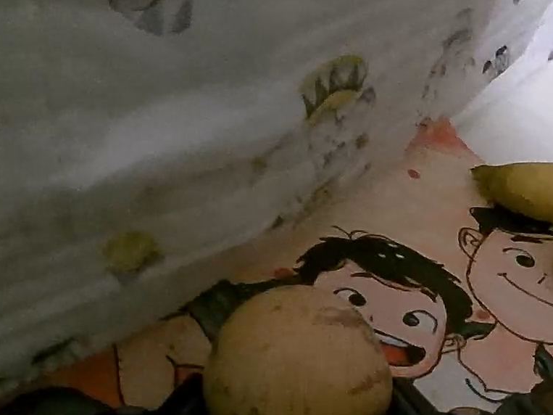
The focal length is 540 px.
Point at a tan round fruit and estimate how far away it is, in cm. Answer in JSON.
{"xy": [298, 386], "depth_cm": 12.2}
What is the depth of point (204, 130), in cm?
12.7
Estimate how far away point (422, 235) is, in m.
0.257
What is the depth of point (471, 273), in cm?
24.2
